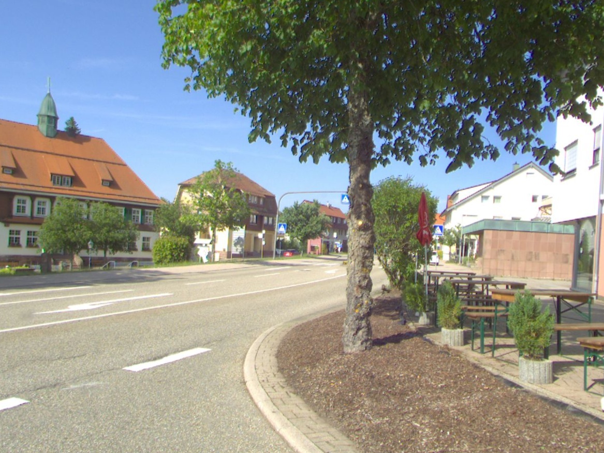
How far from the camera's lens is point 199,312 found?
11.3 m

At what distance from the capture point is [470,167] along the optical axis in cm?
747

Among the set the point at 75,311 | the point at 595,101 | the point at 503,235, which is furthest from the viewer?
the point at 503,235

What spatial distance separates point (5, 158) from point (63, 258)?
12.8 m

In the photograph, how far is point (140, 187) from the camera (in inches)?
2750

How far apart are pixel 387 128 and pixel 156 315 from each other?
6.19 m

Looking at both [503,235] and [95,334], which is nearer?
[95,334]

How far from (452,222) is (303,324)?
6052cm

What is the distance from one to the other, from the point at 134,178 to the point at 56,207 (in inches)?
482

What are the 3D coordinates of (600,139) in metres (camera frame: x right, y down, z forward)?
(9.83, -2.74, 17.25)

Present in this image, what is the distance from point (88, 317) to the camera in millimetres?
10024

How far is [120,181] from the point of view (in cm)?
6803

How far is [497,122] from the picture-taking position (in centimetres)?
771

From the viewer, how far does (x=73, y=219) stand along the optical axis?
53.0 meters

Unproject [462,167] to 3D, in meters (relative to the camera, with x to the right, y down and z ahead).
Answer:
(2.29, -0.80, 7.38)

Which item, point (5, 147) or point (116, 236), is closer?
point (116, 236)

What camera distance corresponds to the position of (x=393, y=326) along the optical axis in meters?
8.44

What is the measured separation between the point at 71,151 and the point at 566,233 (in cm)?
5858

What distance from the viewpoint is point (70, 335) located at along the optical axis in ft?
26.8

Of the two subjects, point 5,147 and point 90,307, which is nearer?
point 90,307

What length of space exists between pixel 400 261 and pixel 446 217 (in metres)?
63.2

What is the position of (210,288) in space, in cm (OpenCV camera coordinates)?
(-307, 202, 1694)

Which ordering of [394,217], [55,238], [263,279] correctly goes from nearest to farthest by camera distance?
1. [394,217]
2. [263,279]
3. [55,238]
